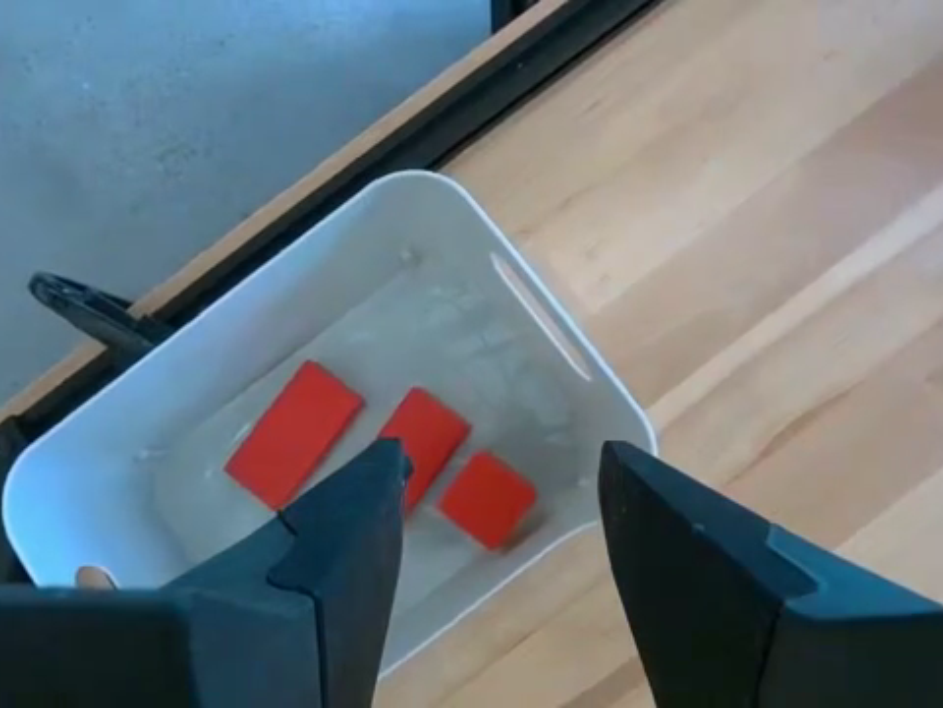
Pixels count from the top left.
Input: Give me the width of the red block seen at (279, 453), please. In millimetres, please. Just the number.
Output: 31
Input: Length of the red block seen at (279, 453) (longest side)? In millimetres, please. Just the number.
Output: 59
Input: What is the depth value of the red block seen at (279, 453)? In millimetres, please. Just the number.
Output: 271
